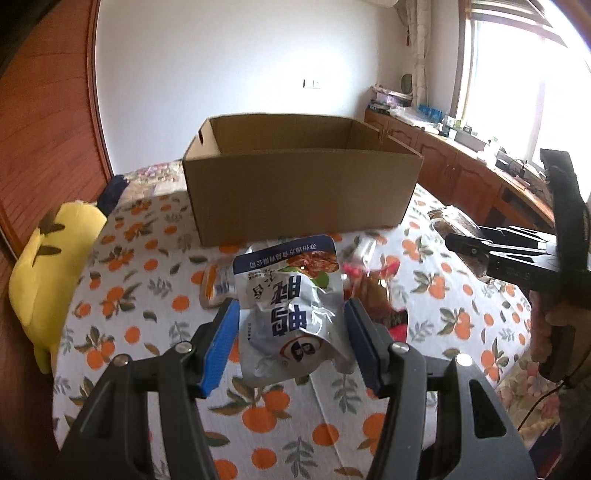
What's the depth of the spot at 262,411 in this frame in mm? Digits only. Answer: 144
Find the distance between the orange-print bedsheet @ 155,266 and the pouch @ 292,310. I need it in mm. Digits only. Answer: 225
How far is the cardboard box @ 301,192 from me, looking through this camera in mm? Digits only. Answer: 256
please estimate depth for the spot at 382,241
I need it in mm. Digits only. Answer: 312
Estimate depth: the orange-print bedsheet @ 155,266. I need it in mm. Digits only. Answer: 250
